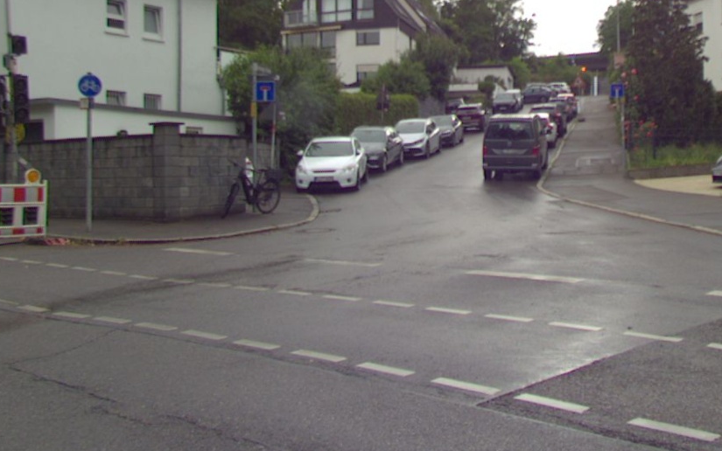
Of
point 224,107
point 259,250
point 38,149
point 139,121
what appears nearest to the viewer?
point 259,250

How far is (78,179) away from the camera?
19755mm

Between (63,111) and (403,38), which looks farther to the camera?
(403,38)

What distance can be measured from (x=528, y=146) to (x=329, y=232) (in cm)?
1184

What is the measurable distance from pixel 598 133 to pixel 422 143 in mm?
13664

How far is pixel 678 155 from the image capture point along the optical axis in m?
27.2

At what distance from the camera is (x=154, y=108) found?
29.5 metres

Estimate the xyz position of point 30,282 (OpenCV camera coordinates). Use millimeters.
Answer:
(-4023, 652, 11447)

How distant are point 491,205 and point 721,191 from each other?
18.5ft

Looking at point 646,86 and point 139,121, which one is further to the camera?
point 646,86

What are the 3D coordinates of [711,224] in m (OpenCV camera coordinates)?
(6.23, -0.01, 15.01)

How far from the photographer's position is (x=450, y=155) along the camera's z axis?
3840 cm

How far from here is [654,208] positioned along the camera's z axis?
60.1 ft

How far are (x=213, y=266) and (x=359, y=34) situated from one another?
58.1 m

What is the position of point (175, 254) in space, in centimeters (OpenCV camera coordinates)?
(-282, 41, 1403)

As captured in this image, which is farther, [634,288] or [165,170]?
[165,170]

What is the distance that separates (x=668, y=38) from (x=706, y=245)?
20.3m

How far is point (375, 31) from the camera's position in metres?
67.9

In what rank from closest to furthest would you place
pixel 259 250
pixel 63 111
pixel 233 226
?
pixel 259 250, pixel 233 226, pixel 63 111

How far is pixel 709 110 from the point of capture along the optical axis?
29792mm

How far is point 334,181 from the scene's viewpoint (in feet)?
80.0

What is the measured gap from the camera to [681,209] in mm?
17596

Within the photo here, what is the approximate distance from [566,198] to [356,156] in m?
6.67
